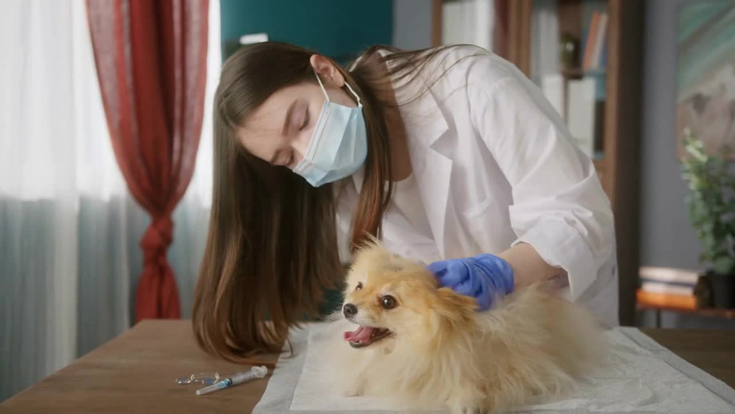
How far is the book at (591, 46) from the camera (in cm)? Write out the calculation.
Edge pixels: (596, 12), (585, 71)
Real span ≈ 32.7 cm
Span in the image = sqrt((596 - 585)^2 + (71 - 12)^2) = 60 px
Focal length ≈ 620 px
Distance = focal length * real span / span in the image = 620 * 32.7 / 60 = 337.9 cm
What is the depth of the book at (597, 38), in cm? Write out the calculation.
Edge pixels: (604, 12), (594, 70)
Real span ≈ 31.9 cm
Span in the image = sqrt((604 - 594)^2 + (70 - 12)^2) = 59 px
Distance = focal length * real span / span in the image = 620 * 31.9 / 59 = 335.2 cm
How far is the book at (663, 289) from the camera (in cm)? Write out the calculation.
Edge pixels: (640, 286), (693, 291)
Real span ≈ 27.4 cm
Span in the image = sqrt((693 - 640)^2 + (291 - 286)^2) = 53 px
Distance = focal length * real span / span in the image = 620 * 27.4 / 53 = 320.5 cm
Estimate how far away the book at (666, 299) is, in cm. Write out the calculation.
Edge pixels: (636, 298), (697, 302)
Real span ≈ 31.4 cm
Span in the image = sqrt((697 - 636)^2 + (302 - 298)^2) = 61 px
Distance = focal length * real span / span in the image = 620 * 31.4 / 61 = 319.1 cm
